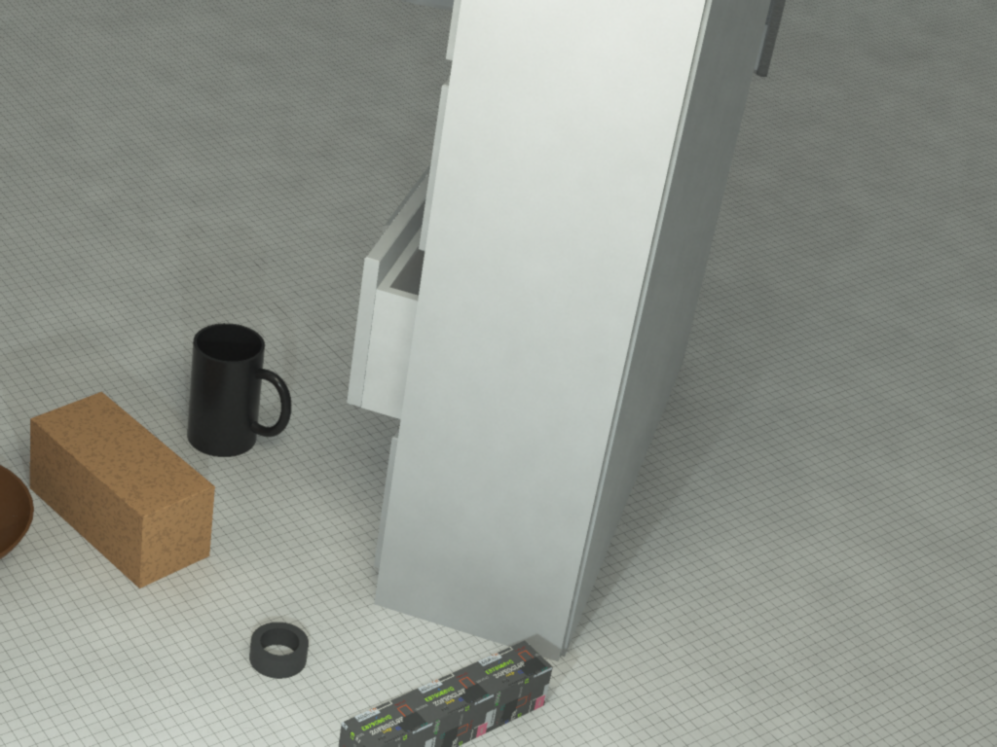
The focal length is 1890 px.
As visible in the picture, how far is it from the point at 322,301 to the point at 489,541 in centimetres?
53.3

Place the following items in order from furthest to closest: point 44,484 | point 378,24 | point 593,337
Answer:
point 378,24 → point 44,484 → point 593,337

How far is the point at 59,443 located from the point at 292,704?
1.023 ft

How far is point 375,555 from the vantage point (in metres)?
1.625

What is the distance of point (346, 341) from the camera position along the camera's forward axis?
1.946m

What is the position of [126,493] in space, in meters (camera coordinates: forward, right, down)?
(1.570, -0.310, 0.100)

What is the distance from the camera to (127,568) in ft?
5.237

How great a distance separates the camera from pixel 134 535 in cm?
156.8

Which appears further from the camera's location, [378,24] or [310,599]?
[378,24]

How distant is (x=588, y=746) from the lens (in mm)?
1518

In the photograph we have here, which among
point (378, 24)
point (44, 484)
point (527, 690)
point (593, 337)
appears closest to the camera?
point (593, 337)

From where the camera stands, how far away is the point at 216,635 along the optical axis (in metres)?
1.560

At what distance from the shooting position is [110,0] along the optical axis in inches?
99.97

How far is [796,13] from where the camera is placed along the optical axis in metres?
2.855

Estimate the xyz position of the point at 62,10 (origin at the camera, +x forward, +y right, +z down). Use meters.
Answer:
(2.493, -0.575, -0.480)

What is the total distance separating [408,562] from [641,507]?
0.294m

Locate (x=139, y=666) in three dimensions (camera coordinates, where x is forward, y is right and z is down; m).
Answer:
(1.518, -0.288, 0.236)

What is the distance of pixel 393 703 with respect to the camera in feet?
4.796

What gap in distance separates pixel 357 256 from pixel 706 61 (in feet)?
2.651

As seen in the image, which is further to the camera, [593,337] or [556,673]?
[556,673]

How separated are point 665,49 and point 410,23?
4.529 feet

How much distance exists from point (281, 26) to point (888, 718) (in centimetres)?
136.9

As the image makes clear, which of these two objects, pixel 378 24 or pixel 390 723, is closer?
pixel 390 723
